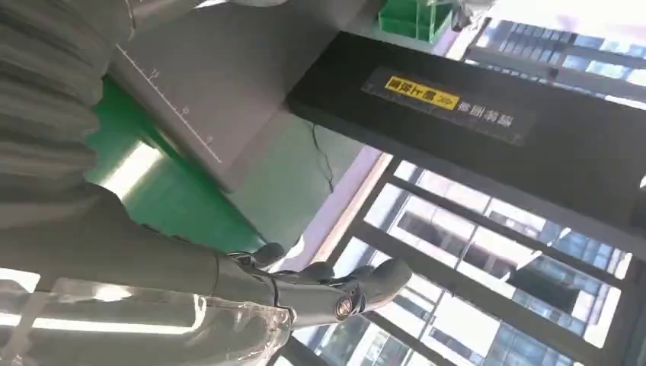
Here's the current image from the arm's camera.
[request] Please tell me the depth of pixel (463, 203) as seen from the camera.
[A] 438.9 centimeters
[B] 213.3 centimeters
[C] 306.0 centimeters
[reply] C
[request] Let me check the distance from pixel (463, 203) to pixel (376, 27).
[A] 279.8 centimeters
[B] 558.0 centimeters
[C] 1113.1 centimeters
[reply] A
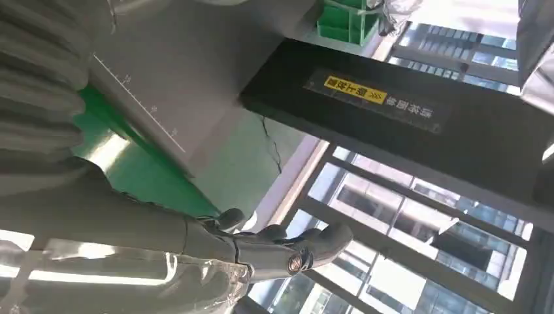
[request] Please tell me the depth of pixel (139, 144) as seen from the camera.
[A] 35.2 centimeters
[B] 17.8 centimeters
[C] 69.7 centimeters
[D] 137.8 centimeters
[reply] A
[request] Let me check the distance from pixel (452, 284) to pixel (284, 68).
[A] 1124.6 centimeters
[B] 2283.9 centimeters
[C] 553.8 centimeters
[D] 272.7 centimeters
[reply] D
